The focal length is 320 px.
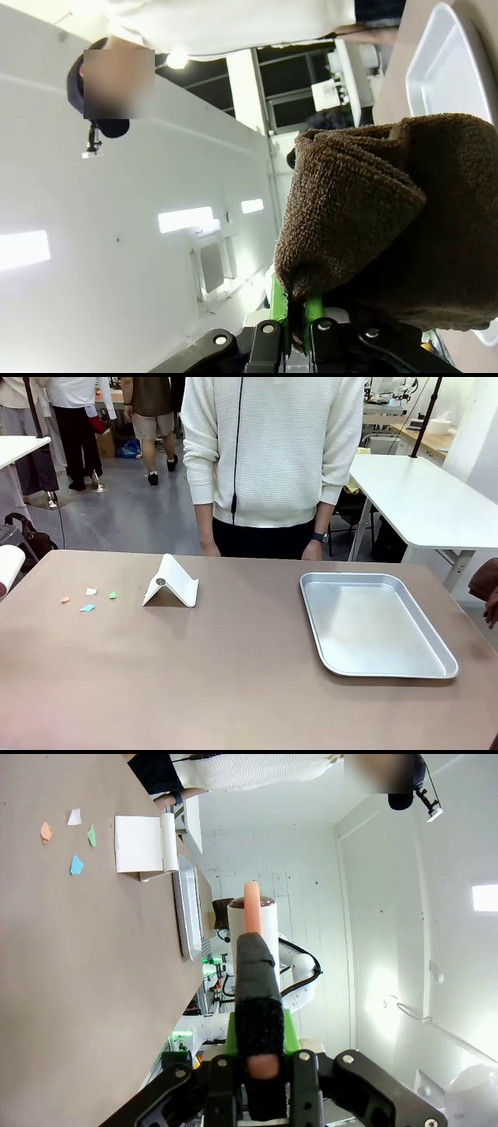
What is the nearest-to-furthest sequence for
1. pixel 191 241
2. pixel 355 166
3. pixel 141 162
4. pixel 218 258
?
pixel 355 166, pixel 141 162, pixel 191 241, pixel 218 258

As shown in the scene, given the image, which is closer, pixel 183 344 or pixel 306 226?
pixel 306 226

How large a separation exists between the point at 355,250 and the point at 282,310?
35mm

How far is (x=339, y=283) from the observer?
0.370ft

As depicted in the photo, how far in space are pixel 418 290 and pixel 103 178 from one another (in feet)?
7.539

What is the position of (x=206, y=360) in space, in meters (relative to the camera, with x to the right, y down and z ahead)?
(-0.012, 0.053, 0.086)

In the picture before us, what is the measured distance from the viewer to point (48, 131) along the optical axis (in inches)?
66.34

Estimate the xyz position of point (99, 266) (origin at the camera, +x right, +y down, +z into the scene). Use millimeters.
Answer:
(-1005, 537, 1936)

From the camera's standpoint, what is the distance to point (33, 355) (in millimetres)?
1256

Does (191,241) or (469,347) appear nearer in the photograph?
(469,347)

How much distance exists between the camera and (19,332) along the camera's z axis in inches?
48.28

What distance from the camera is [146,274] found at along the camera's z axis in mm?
2376

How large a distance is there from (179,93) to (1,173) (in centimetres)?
239.3

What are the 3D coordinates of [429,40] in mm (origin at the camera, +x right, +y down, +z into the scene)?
(227, -184, 324)

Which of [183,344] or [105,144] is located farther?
[183,344]

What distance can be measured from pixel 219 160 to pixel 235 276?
1515 millimetres

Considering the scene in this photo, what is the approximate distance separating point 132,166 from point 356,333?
2.586 m

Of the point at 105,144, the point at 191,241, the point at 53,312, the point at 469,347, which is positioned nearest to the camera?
the point at 469,347

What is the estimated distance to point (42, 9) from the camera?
8.441 ft

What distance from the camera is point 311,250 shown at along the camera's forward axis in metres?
0.111

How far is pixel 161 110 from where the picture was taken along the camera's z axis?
3.032 metres

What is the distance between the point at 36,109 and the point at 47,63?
0.346 meters

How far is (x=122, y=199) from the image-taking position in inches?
90.17
